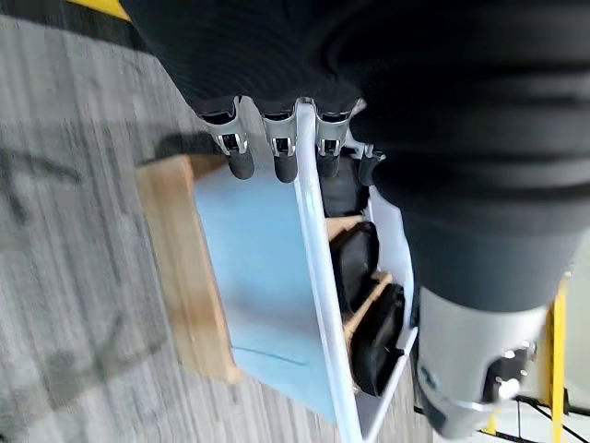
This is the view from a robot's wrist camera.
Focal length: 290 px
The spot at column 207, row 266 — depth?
The camera is 48.5 cm from the spot at column 207, row 266.

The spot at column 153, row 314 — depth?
The camera is 56.3 cm from the spot at column 153, row 314.

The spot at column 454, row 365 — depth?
The camera is 7.4 cm from the spot at column 454, row 365.

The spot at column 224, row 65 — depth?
The camera is 7.4 cm from the spot at column 224, row 65.

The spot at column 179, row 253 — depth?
The camera is 52.0 cm from the spot at column 179, row 253.

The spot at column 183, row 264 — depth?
The camera is 52.0 cm from the spot at column 183, row 264.

